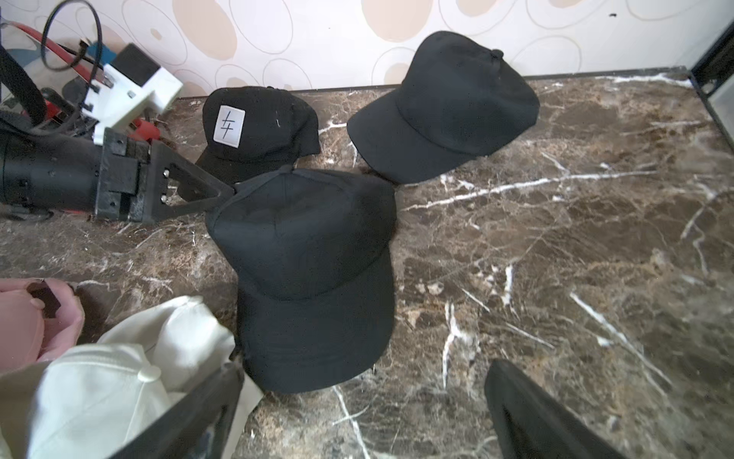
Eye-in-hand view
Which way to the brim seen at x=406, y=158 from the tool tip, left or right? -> Right.
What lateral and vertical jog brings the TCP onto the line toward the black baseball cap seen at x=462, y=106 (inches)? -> 4.3 inches right, then 2.9 inches up.
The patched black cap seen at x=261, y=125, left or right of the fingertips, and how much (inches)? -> 5.8 inches left.
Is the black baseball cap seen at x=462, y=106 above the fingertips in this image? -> Yes.
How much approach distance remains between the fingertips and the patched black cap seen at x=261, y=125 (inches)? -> 12.4 inches.
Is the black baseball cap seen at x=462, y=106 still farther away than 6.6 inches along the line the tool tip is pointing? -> Yes.
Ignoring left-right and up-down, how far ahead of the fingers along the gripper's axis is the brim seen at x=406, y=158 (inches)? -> 10.8 inches.
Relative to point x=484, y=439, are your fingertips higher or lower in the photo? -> Higher.
